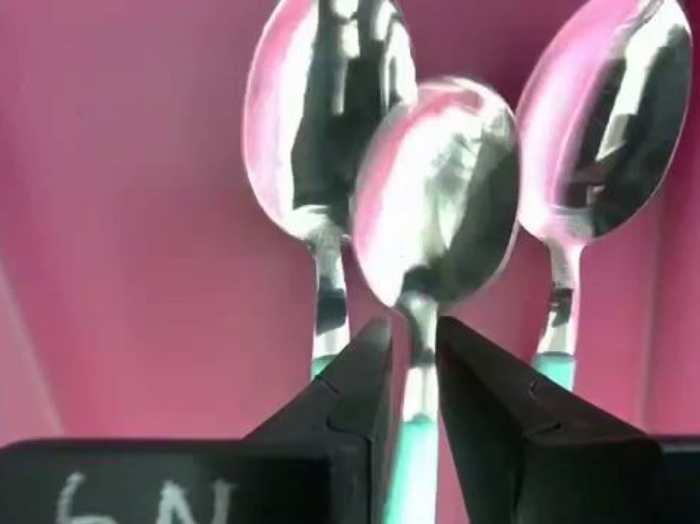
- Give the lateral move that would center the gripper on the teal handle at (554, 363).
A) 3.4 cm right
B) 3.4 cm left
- A)
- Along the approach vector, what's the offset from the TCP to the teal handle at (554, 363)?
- 0.7 cm
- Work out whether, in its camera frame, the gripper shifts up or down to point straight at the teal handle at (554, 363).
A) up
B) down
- B)
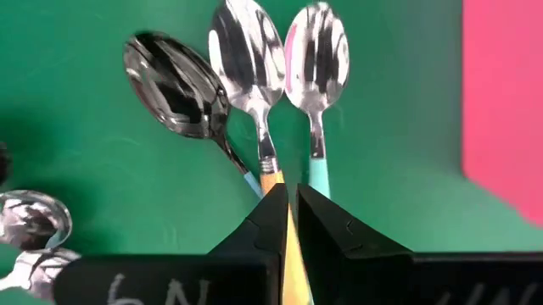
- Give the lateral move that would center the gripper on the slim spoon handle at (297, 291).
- 0.7 cm right
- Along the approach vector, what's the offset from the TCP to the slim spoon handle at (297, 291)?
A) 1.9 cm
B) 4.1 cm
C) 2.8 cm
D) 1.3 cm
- B)
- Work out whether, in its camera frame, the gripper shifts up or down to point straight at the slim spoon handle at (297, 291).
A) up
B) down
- B)
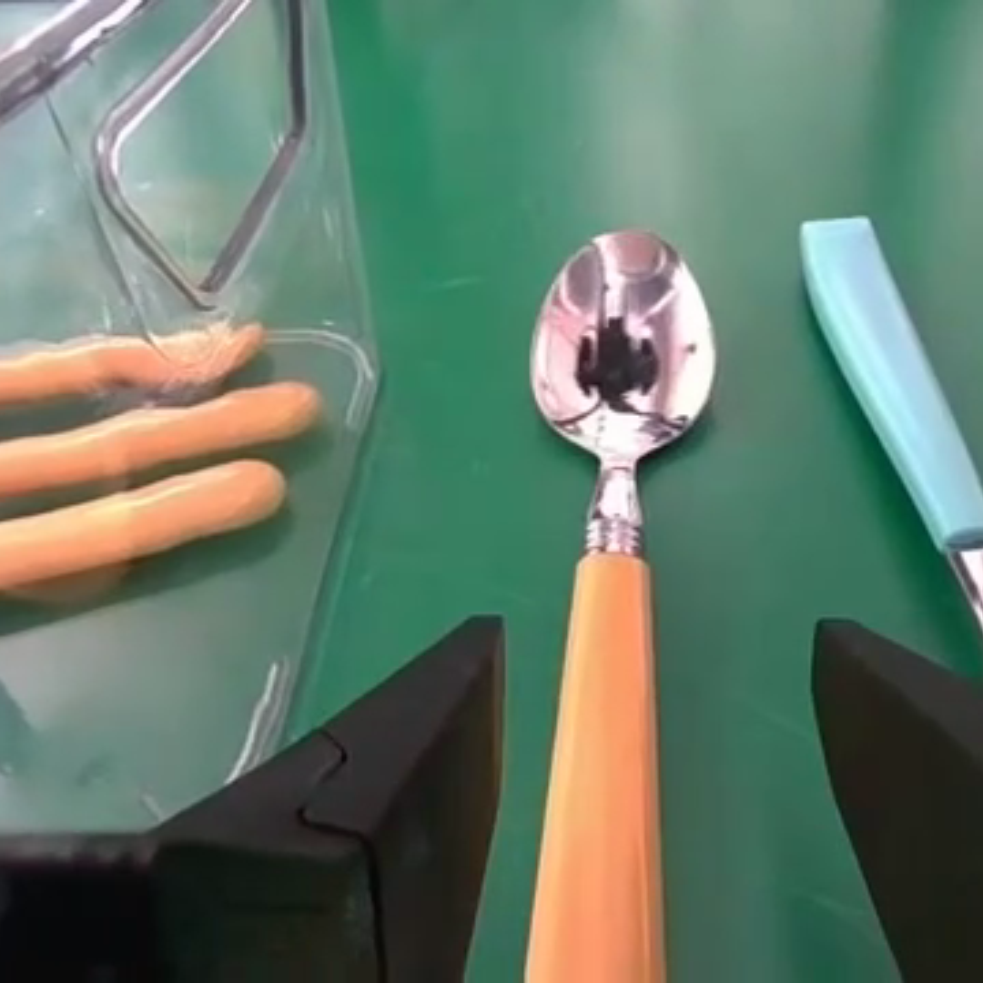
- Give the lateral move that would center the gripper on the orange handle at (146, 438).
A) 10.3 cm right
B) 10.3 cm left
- B)
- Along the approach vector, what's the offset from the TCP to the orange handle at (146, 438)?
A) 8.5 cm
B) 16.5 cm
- A)
